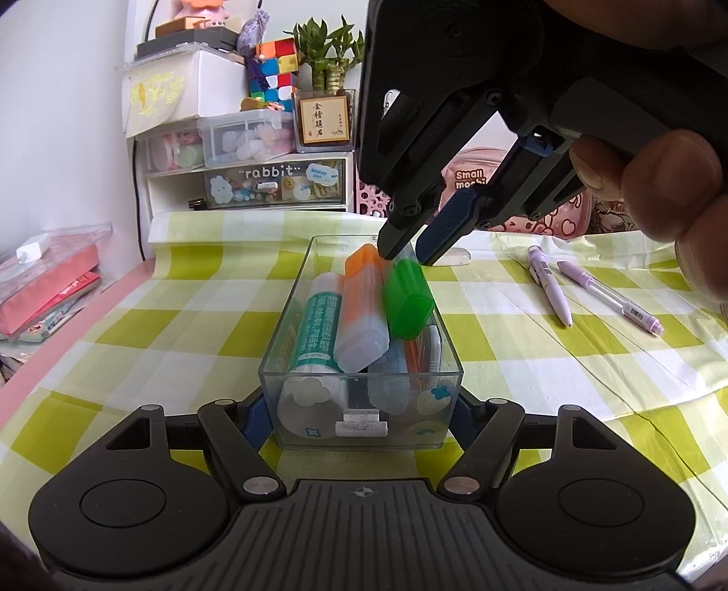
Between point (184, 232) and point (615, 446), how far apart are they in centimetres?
32.8

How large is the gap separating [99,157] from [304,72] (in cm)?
36.4

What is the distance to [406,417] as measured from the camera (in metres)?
0.117

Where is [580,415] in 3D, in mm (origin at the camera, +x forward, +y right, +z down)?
(75, 59, 29)

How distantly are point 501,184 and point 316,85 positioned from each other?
0.321 m

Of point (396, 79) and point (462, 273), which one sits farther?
point (462, 273)

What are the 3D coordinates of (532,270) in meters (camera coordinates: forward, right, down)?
(0.291, 0.158, -0.034)

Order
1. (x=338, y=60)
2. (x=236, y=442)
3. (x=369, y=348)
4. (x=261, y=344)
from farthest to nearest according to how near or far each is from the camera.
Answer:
(x=338, y=60)
(x=261, y=344)
(x=369, y=348)
(x=236, y=442)

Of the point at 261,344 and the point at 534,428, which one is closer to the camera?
the point at 534,428

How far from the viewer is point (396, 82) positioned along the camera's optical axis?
76 millimetres

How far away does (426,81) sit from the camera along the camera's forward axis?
0.247 ft

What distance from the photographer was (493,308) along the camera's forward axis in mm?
243

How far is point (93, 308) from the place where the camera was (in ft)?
0.784

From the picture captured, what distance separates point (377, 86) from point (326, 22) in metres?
0.405

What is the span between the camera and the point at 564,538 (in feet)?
0.133

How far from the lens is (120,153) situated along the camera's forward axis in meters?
0.396

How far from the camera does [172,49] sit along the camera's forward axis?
20.3 cm

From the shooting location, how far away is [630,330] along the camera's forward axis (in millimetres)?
208

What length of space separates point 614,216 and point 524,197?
0.348m

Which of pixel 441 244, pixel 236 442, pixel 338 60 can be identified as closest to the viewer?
pixel 236 442

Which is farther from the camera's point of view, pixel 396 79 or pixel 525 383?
pixel 525 383

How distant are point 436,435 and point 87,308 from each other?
1.025ft

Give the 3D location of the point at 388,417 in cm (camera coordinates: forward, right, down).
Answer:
(11.7, 0.9, 3.9)
